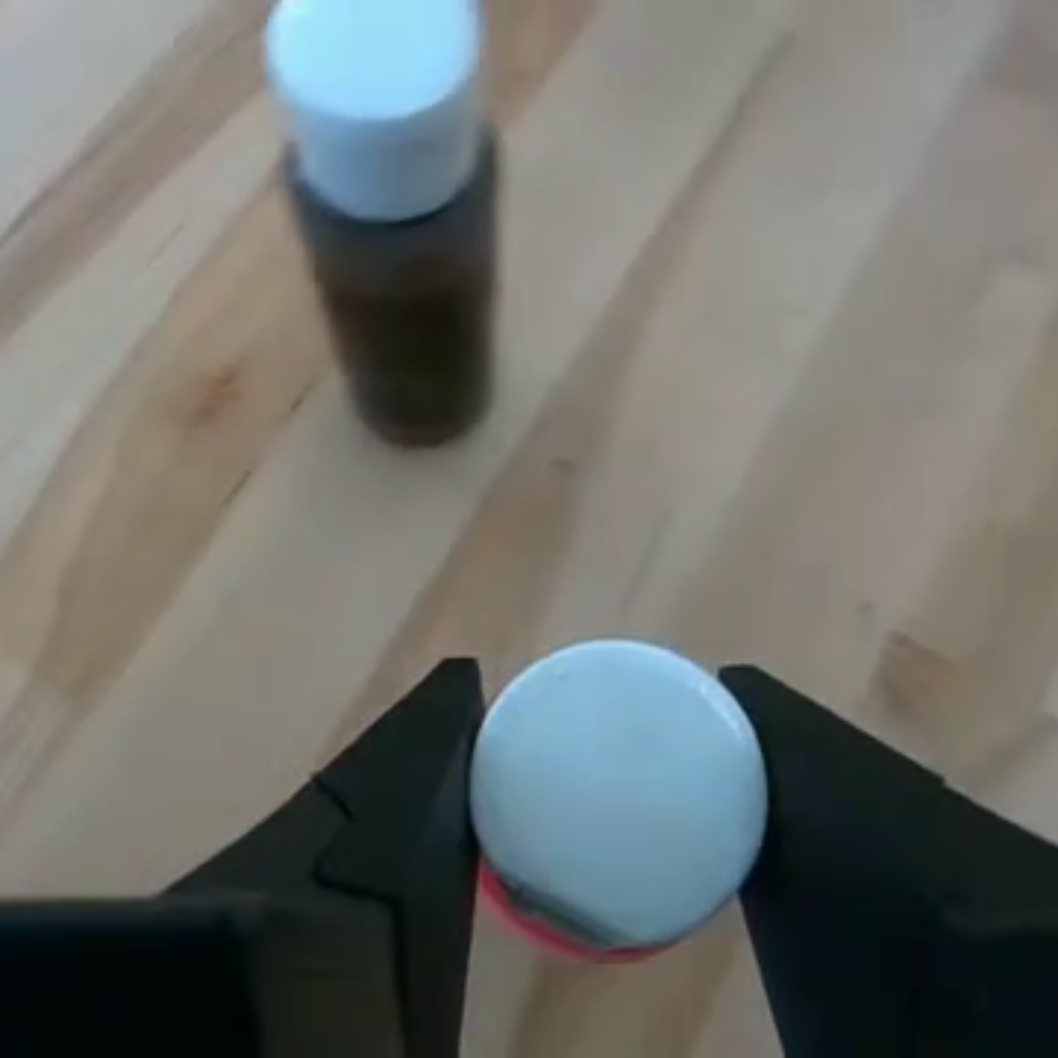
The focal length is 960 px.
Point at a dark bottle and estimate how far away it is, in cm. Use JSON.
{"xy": [395, 160], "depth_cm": 12.4}
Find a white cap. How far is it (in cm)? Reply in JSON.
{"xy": [374, 60], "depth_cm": 11.9}
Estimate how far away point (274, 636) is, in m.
0.198
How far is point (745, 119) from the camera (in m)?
0.237
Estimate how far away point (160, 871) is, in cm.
18.5
